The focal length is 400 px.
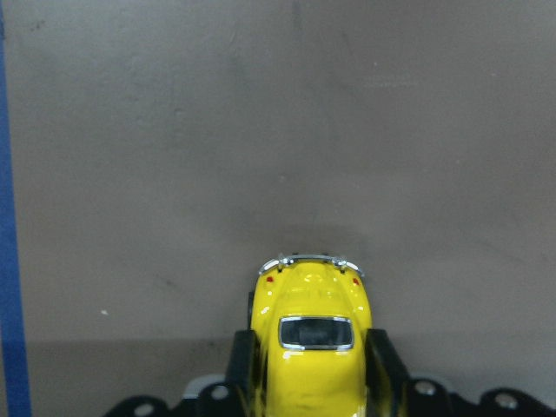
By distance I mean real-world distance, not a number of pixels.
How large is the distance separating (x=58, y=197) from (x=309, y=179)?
0.10 m

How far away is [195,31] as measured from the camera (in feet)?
0.51

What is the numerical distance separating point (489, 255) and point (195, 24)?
15.0 centimetres

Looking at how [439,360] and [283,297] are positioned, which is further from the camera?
[439,360]

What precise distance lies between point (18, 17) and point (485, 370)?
23.7 centimetres

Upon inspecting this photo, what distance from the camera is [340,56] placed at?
15.7 centimetres

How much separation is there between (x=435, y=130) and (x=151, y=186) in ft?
0.38

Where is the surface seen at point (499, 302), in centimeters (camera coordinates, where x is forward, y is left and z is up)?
(16.8, -9.1, -4.1)

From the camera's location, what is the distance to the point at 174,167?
16.0 centimetres

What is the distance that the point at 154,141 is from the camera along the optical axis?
15.9cm

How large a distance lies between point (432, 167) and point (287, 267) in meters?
0.07

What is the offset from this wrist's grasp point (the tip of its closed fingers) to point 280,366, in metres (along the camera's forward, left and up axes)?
(-0.028, 0.012, 0.007)

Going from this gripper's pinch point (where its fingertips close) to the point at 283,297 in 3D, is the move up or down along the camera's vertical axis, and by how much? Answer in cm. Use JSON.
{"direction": "up", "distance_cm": 2.7}

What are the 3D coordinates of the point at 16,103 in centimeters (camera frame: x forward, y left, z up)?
(15.6, 10.4, 4.0)

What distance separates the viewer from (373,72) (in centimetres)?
15.8

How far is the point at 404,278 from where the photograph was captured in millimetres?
166

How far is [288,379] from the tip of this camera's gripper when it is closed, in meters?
0.03

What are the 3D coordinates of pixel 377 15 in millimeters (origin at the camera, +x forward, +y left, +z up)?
(156, -37, 74)

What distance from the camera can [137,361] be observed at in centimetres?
16.7

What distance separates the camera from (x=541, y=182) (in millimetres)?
164

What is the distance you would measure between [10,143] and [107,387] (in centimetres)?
10.7

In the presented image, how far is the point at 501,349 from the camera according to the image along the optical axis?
0.559ft

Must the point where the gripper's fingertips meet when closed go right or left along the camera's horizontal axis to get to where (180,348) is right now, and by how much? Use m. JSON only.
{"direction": "left", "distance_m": 0.054}
